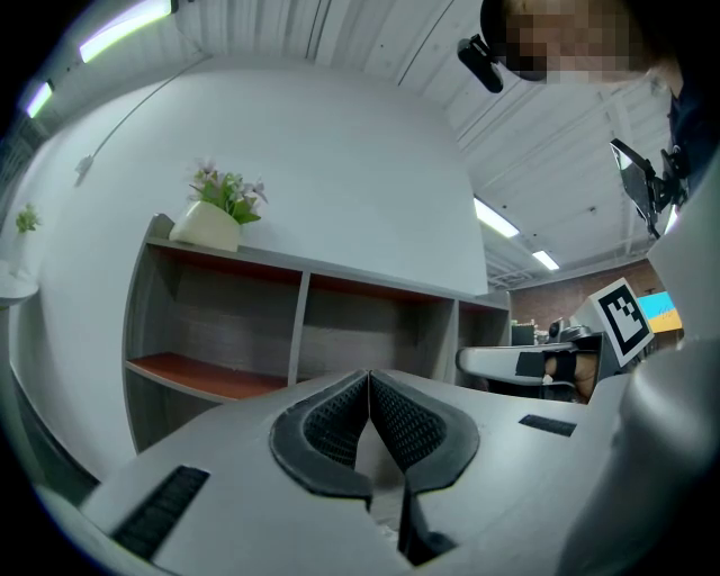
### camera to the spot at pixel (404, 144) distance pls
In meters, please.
The spot at pixel (404, 144) sits about 0.599 m away.

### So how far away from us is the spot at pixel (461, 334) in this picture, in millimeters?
I'd say 493 mm.

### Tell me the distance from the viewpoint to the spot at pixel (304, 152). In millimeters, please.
Estimated at 431 mm.

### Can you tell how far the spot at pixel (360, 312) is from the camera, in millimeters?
The depth is 403 mm.

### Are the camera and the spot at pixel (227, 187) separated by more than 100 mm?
Yes

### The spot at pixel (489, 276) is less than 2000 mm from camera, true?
No

